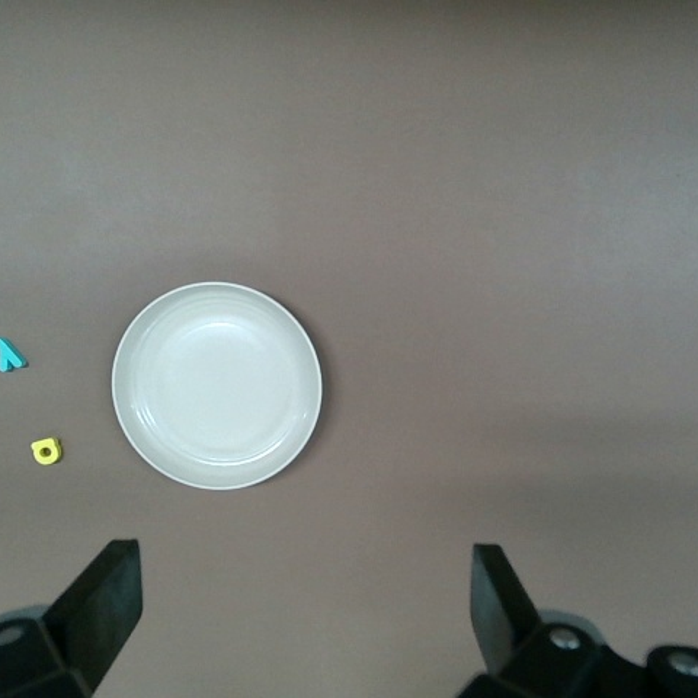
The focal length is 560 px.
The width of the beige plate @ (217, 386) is 19.8 cm.
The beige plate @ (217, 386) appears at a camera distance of 54.9 cm.
